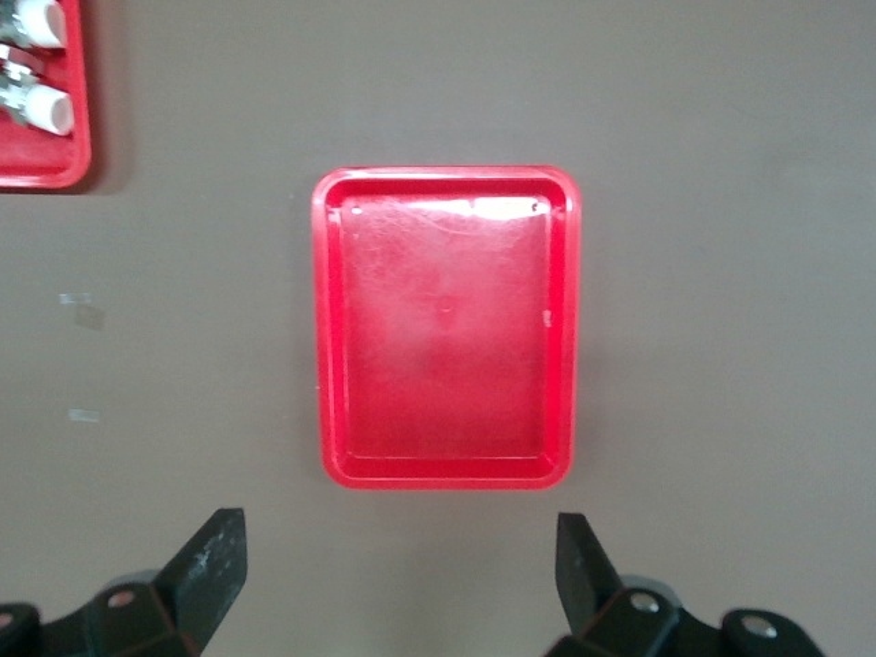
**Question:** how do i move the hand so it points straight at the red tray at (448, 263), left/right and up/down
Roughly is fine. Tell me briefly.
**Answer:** 0.02 m to the right and 0.08 m up, roughly.

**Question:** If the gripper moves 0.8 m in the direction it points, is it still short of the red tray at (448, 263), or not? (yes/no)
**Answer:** no

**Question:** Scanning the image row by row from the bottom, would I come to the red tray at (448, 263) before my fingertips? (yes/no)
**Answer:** No.

